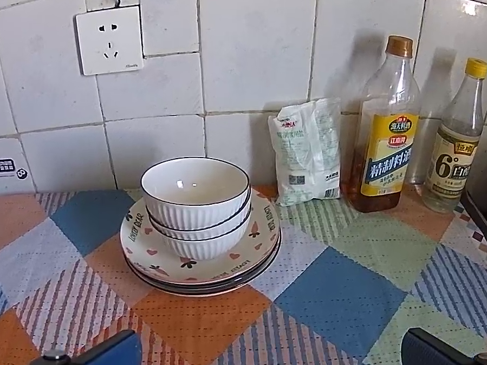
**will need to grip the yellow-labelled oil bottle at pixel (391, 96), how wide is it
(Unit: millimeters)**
About 77 mm across.

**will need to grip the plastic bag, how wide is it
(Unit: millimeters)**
About 89 mm across.

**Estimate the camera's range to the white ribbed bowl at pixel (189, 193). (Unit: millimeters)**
Around 494 mm.

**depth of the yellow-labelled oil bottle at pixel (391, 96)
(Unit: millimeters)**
Close to 474 mm.

